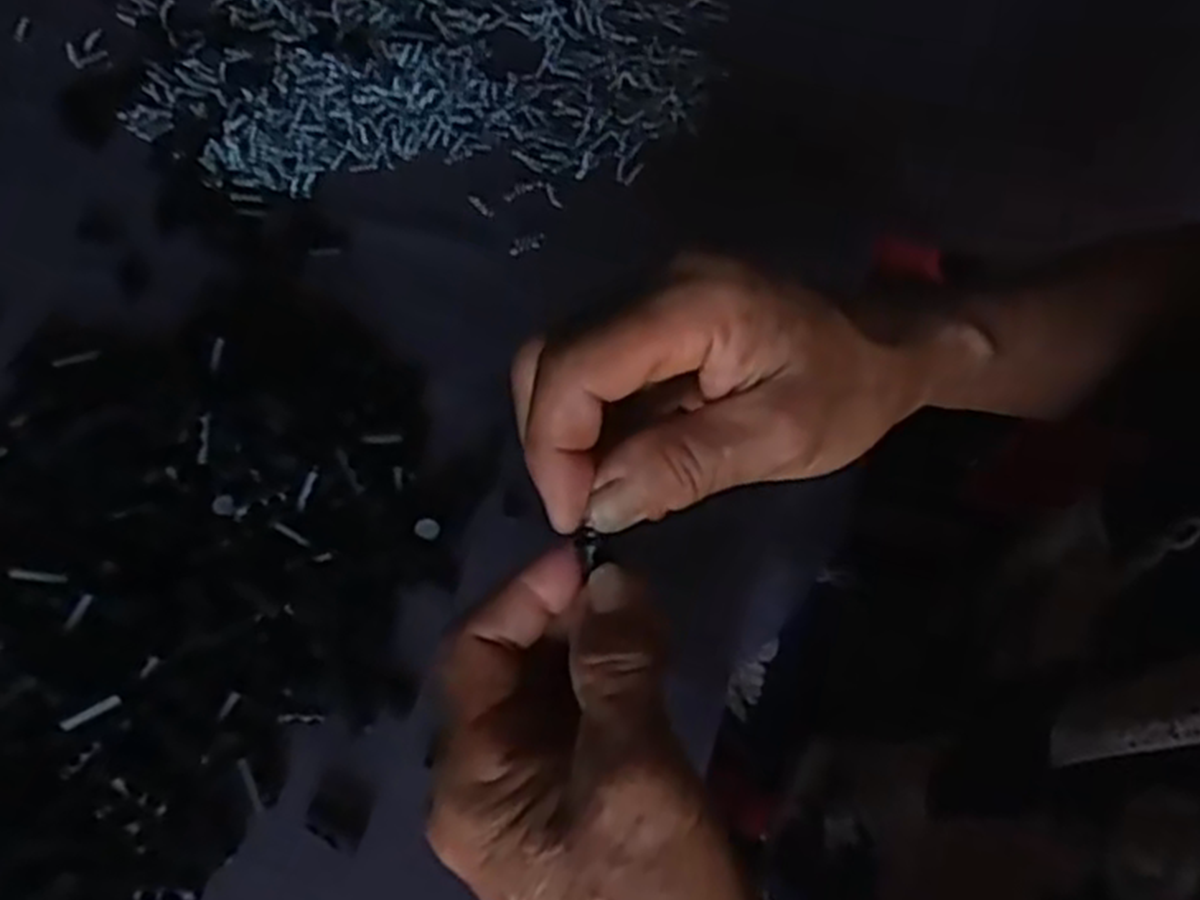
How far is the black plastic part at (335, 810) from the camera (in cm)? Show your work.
Endpoints: (358, 775), (324, 842)
True size ~ 2.3 cm
Apparent size = sqrt((358 - 324)**2 + (842 - 775)**2) = 75 px
Focal length ~ 1050 px
Distance from the camera = focal length * true size / apparent size = 1050 * 2.3 / 75 = 32.2 cm
